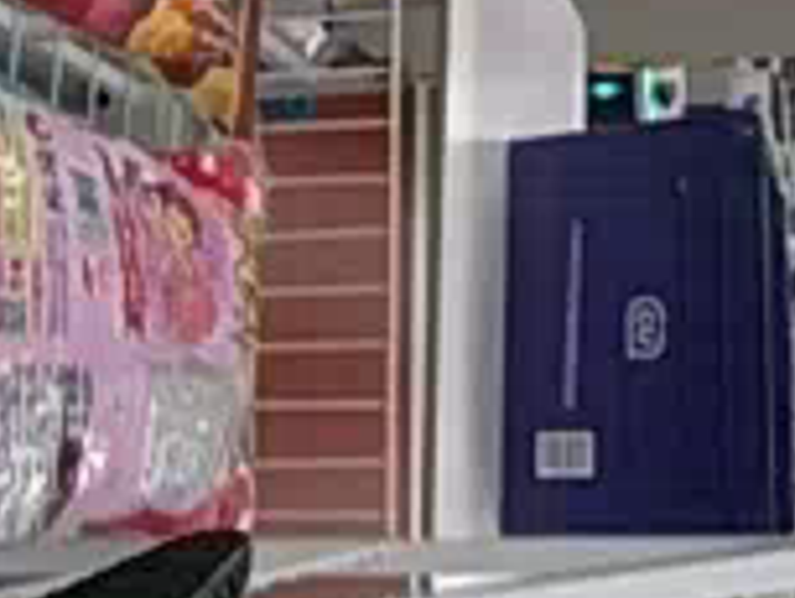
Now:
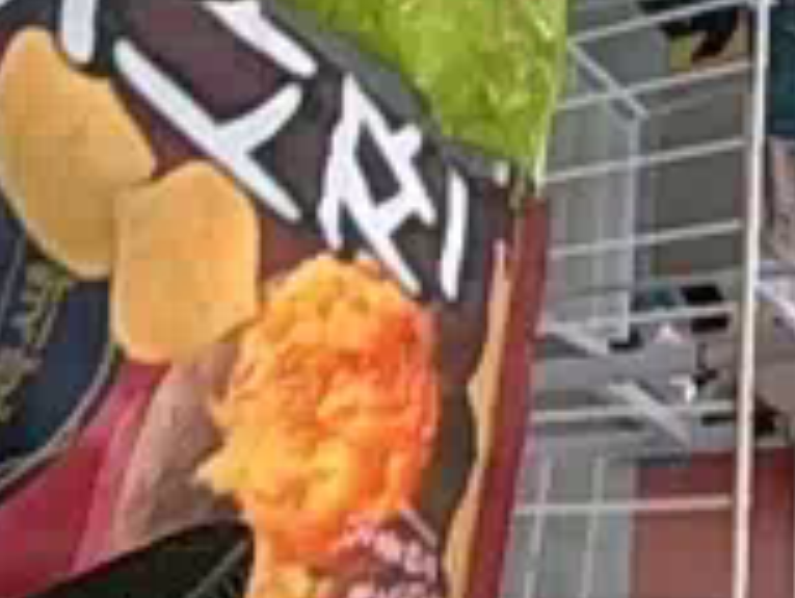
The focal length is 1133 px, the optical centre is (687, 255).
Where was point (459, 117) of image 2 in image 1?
out of view
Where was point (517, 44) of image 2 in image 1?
out of view
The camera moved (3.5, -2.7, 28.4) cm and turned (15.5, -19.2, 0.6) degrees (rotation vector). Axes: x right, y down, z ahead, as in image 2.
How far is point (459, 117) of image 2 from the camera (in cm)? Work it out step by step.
Match in image 1: out of view, so can't triangulate
Depth ≈ 31.7 cm
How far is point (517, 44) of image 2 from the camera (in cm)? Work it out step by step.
Match in image 1: out of view, so can't triangulate
Depth ≈ 32.0 cm
